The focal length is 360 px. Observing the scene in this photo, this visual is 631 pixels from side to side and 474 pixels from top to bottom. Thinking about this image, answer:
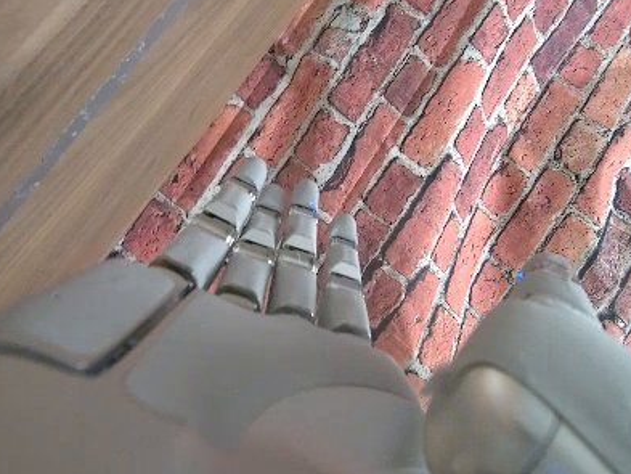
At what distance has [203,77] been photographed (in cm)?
42.4

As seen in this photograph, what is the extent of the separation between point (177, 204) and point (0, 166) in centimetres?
33.8

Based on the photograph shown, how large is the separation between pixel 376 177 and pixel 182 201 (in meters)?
0.31

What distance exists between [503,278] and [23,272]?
27.29 inches

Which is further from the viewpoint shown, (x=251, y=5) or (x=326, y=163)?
(x=326, y=163)

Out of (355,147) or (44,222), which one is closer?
(44,222)

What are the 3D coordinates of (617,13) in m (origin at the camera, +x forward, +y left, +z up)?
(0.681, -0.590, 0.403)

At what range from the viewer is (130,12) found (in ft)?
0.82

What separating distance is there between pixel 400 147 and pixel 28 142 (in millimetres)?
467

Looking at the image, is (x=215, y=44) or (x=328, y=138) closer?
(x=215, y=44)

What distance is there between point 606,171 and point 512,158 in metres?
0.15

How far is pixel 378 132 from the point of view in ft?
1.86

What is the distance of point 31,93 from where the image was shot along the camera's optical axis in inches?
8.68

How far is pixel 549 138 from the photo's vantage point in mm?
645

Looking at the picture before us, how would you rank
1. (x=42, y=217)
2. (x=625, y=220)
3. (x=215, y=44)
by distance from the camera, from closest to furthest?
(x=42, y=217) → (x=215, y=44) → (x=625, y=220)

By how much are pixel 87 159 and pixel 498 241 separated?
638 millimetres

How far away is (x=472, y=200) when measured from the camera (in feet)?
2.06

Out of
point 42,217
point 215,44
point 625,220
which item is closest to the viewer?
point 42,217

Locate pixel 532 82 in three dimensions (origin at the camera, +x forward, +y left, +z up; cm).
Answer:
(65.7, -40.6, 26.7)

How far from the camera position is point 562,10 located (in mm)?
654

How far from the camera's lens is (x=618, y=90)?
2.142 ft

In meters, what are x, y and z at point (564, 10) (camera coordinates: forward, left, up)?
(0.655, -0.466, 0.392)

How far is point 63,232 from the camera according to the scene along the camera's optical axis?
361 mm
